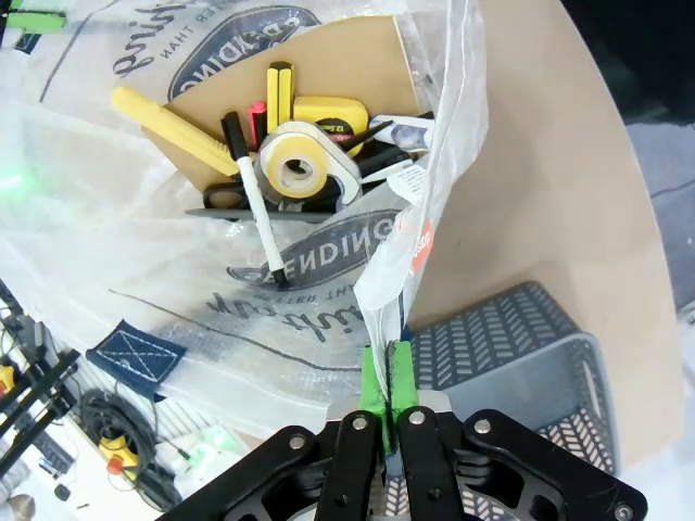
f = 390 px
Prompt: What's nearer the camera in this picture, point [95, 454] or the yellow tape measure at [326, 113]? Answer in a sentence.
Response: In the comparison between point [95, 454] and the yellow tape measure at [326, 113], the closer to the camera is the yellow tape measure at [326, 113].

Prompt: Guess how far the tan tape roll at [295, 164] is from the lens. Use cm. A rough figure will do. Answer in a sentence.
Response: The tan tape roll at [295, 164] sits 30 centimeters from the camera.

Prompt: Of the two, point [99, 480] and the white marker at [260, 224], which one is farther back? Answer in a sentence.
Response: Given point [99, 480] and the white marker at [260, 224], the farther one from the lens is point [99, 480].

Prompt: Estimate the camera's range to point [304, 232]. Use cm. A rough figure will do. Tell me briefly.
Response: Along the camera's viewing axis, point [304, 232] is 32 centimeters out.

Prompt: What depth would a depth sensor at the camera report for point [495, 297], in cm? A rough figure will do. Tell me briefly.
Response: The z-distance from the camera to point [495, 297] is 40 centimeters.

Prompt: Estimate how far the tan tape roll at [295, 164] lies from point [292, 36] in the physical scene. Use cm. A rough figure will do. Answer in a sentence.
Response: The vector from point [292, 36] to the tan tape roll at [295, 164] has a length of 10 centimeters.

Prompt: Camera-to-point [292, 36] range, in cm? A rough figure will do. Tell me briefly.
Response: Point [292, 36] lies at roughly 24 centimeters from the camera.

Prompt: Not the pixel distance, the real one: how far is the yellow tape measure at [326, 113] from the white marker at [260, 224], in cm? A rough figure will do. Answer in a sentence.
Response: The actual distance between the yellow tape measure at [326, 113] and the white marker at [260, 224] is close to 10 centimeters.

